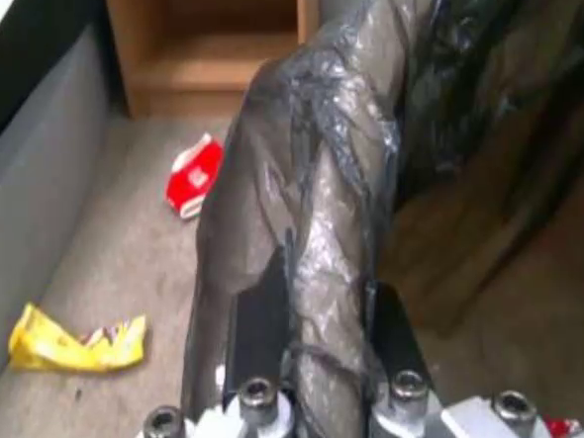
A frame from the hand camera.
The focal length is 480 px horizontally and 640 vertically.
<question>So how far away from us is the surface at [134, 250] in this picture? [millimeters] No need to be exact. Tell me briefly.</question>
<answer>Approximately 817 mm.</answer>
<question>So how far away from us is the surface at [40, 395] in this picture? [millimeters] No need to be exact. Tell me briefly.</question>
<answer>Approximately 635 mm.</answer>
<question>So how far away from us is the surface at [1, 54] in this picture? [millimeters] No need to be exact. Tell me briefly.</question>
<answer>Approximately 686 mm.</answer>
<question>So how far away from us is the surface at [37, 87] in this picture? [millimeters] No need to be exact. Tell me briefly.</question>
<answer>Approximately 784 mm.</answer>
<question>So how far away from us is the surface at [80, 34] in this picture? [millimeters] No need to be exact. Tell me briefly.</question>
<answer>Approximately 922 mm.</answer>
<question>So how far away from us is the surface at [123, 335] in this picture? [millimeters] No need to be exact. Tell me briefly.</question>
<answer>Approximately 680 mm.</answer>
